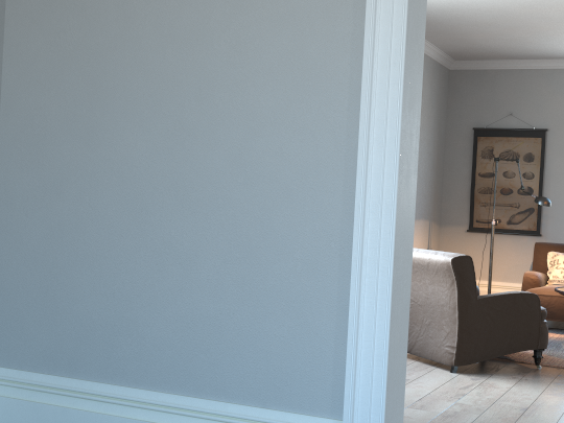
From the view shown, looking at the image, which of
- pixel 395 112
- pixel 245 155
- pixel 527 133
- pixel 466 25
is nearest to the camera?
pixel 395 112

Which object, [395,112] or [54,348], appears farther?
[54,348]

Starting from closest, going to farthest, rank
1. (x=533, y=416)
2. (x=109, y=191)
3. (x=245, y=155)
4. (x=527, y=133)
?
1. (x=245, y=155)
2. (x=109, y=191)
3. (x=533, y=416)
4. (x=527, y=133)

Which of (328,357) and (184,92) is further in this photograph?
(184,92)

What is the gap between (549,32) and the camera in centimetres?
839

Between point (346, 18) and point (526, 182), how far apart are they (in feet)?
23.6

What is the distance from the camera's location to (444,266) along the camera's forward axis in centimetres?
619

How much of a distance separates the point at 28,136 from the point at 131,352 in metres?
0.95

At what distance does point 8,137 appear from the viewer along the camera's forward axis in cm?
366

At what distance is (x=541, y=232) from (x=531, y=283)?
1261 mm

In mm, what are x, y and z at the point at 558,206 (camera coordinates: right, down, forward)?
(2905, -55, 9789)

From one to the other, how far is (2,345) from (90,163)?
824 millimetres

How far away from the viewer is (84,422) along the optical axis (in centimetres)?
345

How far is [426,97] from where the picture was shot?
9.48 meters

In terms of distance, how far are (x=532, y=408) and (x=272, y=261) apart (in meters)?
2.61

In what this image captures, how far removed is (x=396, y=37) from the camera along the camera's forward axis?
301cm

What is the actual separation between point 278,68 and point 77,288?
115 centimetres

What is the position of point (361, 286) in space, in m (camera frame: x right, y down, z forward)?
(0.26, 0.25, 3.03)

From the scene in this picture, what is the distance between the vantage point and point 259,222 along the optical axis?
3214 millimetres

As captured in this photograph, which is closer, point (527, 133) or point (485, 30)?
point (485, 30)

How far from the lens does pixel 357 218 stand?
303cm

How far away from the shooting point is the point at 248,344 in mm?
3225

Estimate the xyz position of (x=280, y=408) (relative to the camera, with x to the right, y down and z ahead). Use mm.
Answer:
(-6, 676, 3171)
